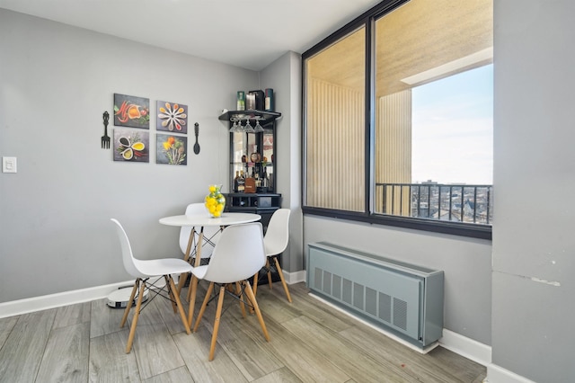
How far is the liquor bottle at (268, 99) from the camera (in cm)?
339.4
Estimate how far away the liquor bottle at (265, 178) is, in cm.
352.3
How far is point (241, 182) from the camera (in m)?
3.381
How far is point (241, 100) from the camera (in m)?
3.383
